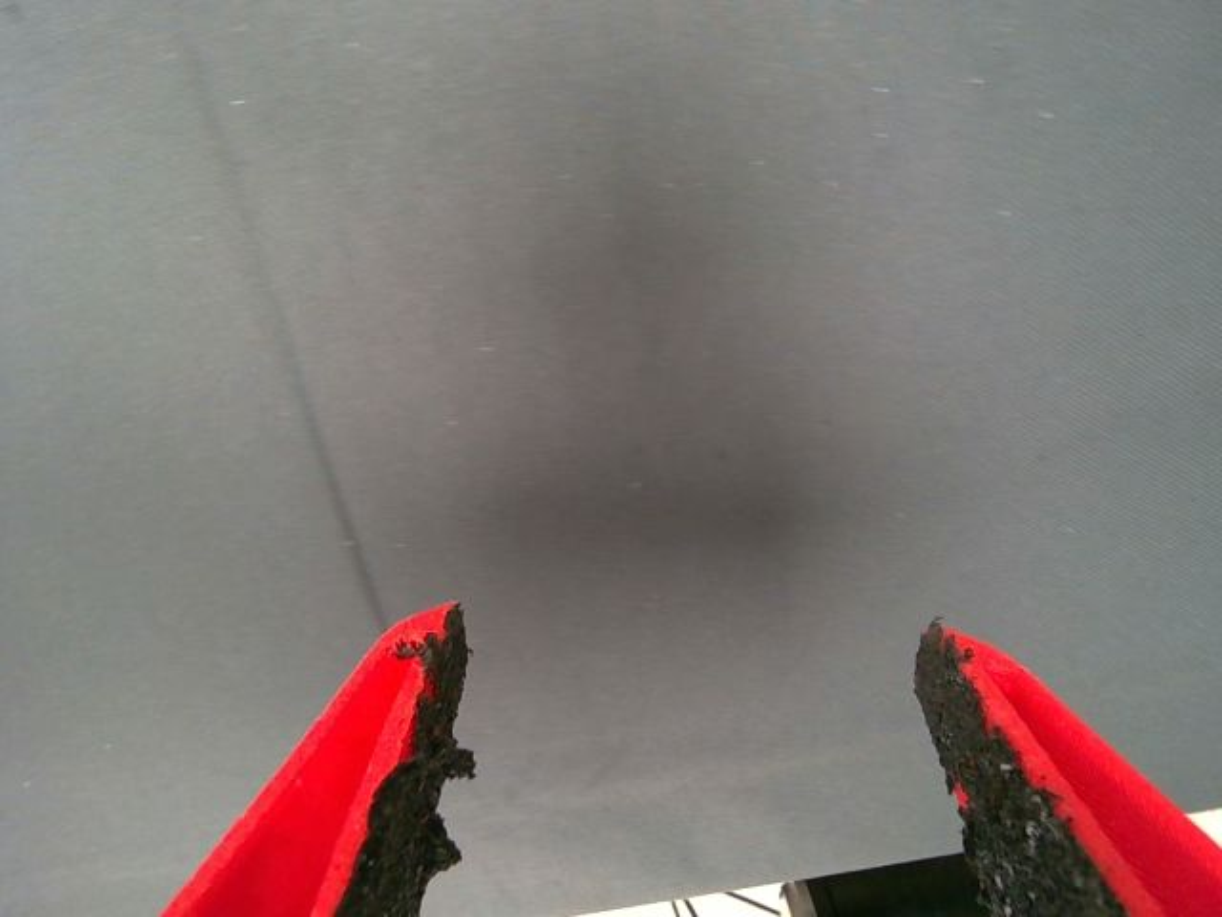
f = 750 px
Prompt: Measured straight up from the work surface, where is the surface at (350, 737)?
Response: 0.115 meters.

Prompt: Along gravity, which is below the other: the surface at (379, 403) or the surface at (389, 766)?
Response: The surface at (379, 403).

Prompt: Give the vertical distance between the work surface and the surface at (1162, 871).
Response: 0.134 meters.

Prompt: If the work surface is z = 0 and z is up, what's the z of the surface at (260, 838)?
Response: 0.126 meters.

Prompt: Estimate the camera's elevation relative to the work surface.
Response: 0.173 meters.

